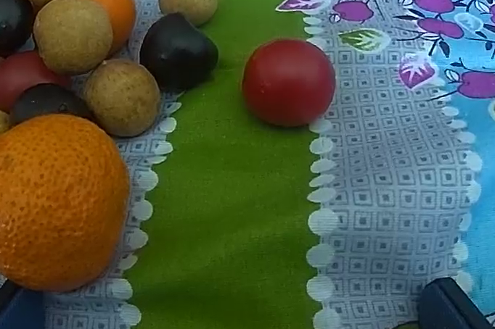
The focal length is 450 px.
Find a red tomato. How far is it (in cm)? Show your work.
Pixel: (289, 80)
Endpoints: (242, 82), (335, 82)
Apparent size = 335 - 242 = 93 px
Physical size: about 2.8 cm
Depth = focal length * physical size / apparent size = 450 * 2.8 / 93 = 13.5 cm
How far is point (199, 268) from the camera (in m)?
0.10
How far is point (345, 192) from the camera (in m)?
0.12
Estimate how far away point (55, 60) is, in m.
0.13
